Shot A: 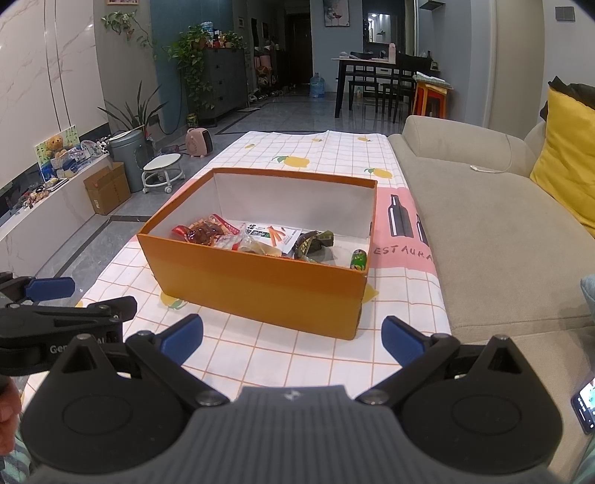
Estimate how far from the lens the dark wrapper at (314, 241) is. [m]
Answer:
roughly 0.41m
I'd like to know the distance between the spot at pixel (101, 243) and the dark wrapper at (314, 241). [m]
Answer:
roughly 1.32m
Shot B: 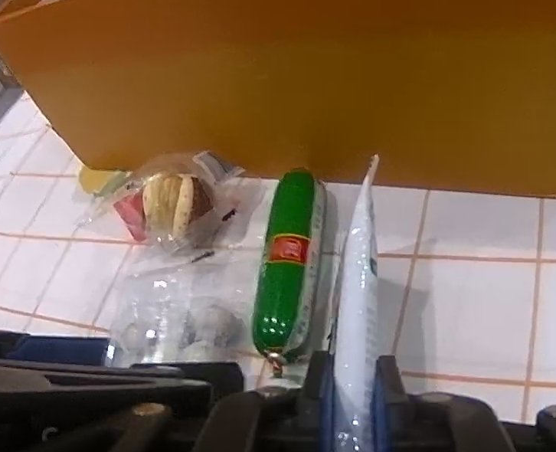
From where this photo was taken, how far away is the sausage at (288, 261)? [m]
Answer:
roughly 0.21m
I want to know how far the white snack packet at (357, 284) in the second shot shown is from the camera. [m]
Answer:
roughly 0.15m
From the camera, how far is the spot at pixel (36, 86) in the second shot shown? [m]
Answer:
roughly 0.29m
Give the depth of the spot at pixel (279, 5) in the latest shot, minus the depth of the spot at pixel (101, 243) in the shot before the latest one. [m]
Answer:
-1.03m
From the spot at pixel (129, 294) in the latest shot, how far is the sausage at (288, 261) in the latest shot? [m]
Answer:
roughly 0.09m
